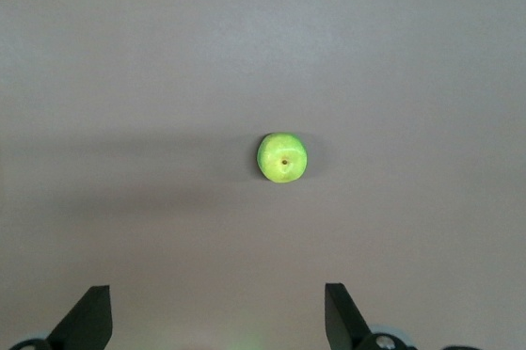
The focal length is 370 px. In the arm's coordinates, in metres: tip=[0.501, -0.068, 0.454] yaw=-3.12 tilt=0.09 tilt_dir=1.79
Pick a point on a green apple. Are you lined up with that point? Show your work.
Green apple: at (282, 152)
Spot straight below the gripper: (228, 138)
Gap right in the picture ≈ 0.086 m
Gap up in the picture ≈ -0.015 m
Picture right, in the arm's axes = (cos(yaw), sin(yaw)) = (cos(-3.12), sin(-3.12)) = (-1.000, -0.022)
Picture up, in the arm's axes = (-sin(yaw), cos(yaw)) = (0.022, -1.000)
Move = gap right * picture right + gap up * picture up = 0.086 * (-1.000, -0.022) + (-0.015) * (0.022, -1.000) = (-0.086, 0.013) m
New position = tip + move = (0.501, -0.068) + (-0.086, 0.013) = (0.415, -0.055) m
Length of the move = sqrt((-0.086)^2 + 0.013^2) = 0.087 m
Lined up (within 0.02 m)? 0.087 >= 0.02, so no
